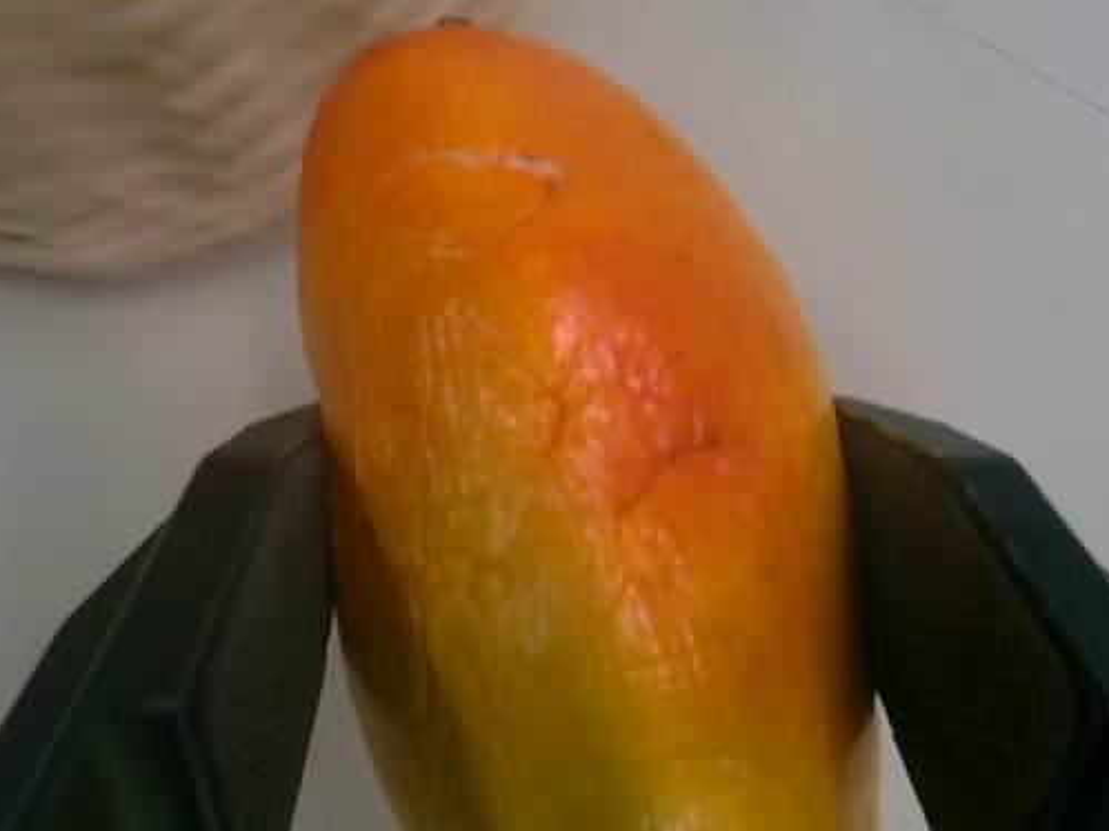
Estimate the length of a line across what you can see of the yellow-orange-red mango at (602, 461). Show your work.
True size ≈ 4.7 cm
Edges: (331, 494), (834, 433)
Apparent size = √((834 − 331)² + (494 − 433)²) = 507 px
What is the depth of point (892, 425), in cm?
8.0
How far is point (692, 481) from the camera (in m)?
0.069
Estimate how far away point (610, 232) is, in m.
0.075
